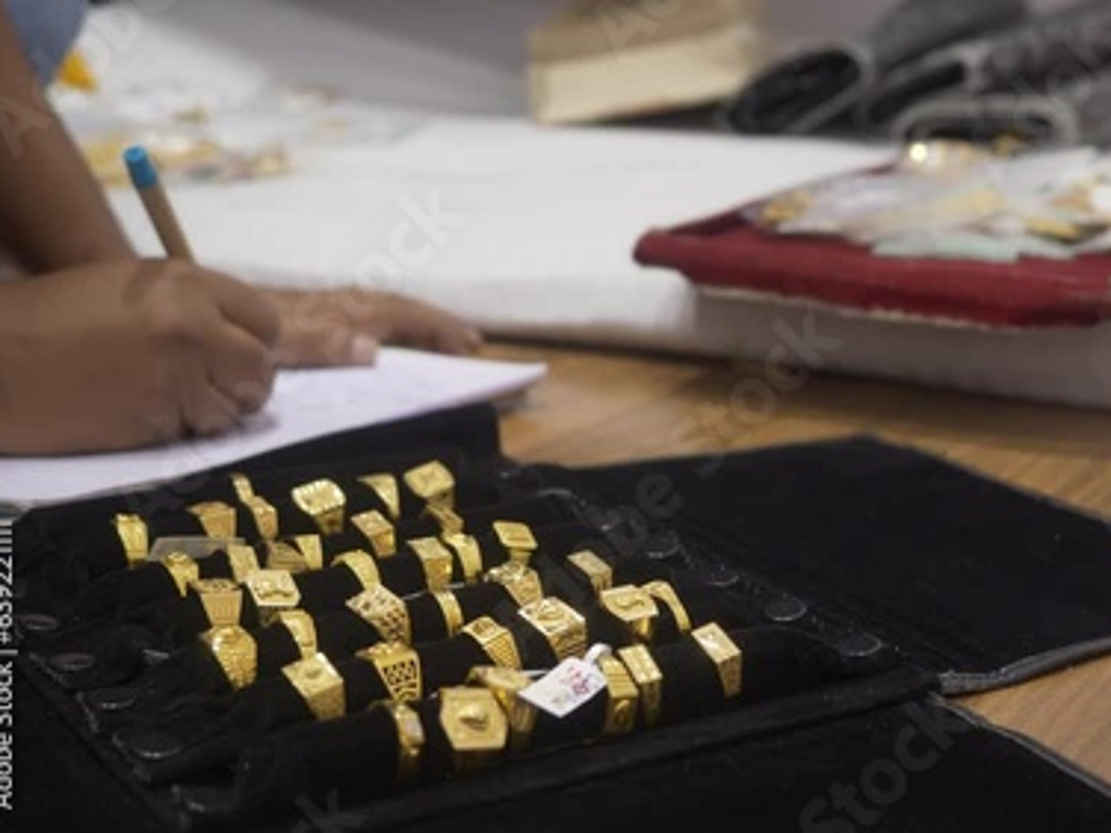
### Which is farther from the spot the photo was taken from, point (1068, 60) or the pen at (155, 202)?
Point (1068, 60).

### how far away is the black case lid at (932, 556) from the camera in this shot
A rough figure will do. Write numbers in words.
One thousand one millimetres.

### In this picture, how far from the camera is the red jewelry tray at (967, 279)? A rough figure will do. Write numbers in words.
One thousand one hundred thirty-nine millimetres.

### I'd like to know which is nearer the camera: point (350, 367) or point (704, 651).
Point (704, 651).

